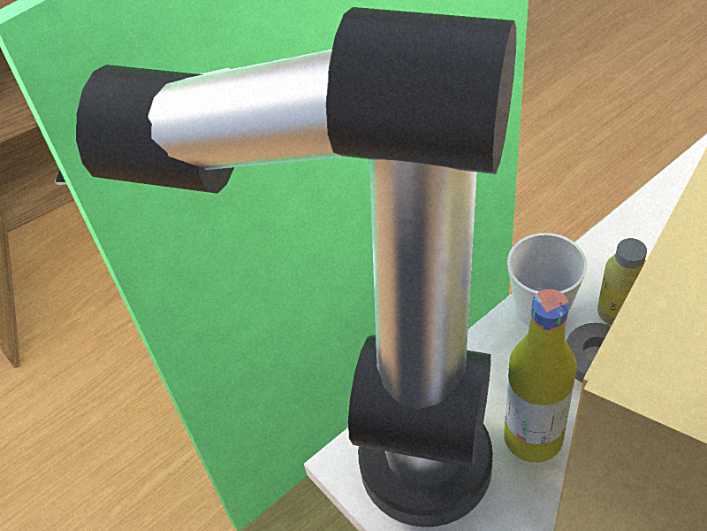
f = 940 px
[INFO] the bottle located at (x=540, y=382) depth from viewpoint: 825 millimetres.
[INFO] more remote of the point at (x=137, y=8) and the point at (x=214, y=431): The point at (x=214, y=431).
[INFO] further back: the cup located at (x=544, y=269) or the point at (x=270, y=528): The point at (x=270, y=528).
